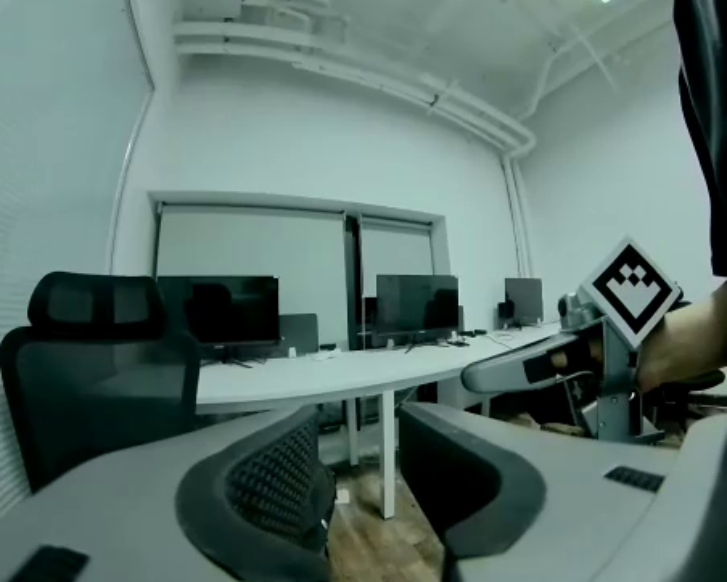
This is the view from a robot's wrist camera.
### Estimate depth: the spot at pixel x=385, y=225.
[1] 3.76 metres
[2] 2.14 metres
[2] 2.14 metres

### Estimate the true distance between the spot at pixel x=367, y=209 and the spot at pixel x=306, y=63.
[1] 0.79 metres
[2] 0.46 metres
[3] 1.33 metres
[3] 1.33 metres

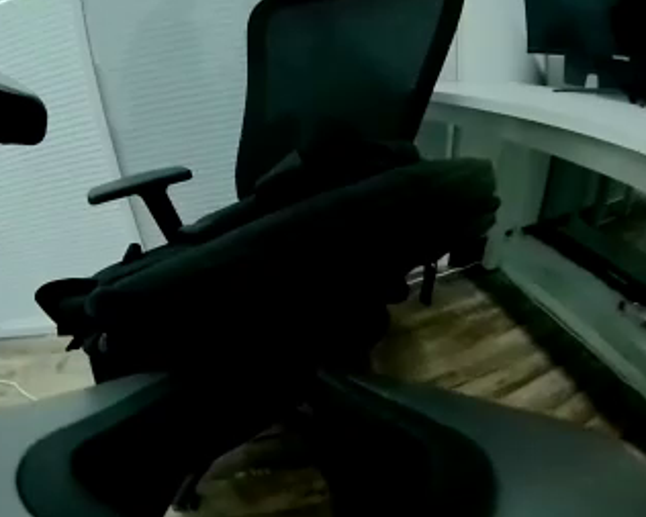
### Estimate depth: the spot at pixel x=512, y=48.
[1] 2.20 metres
[2] 0.71 metres
[3] 1.51 metres
[4] 1.04 metres
[4] 1.04 metres

### Estimate the true distance between the spot at pixel x=505, y=225 and the spot at pixel x=72, y=17.
[1] 0.56 metres
[2] 0.31 metres
[3] 1.01 metres
[4] 1.82 metres
[4] 1.82 metres

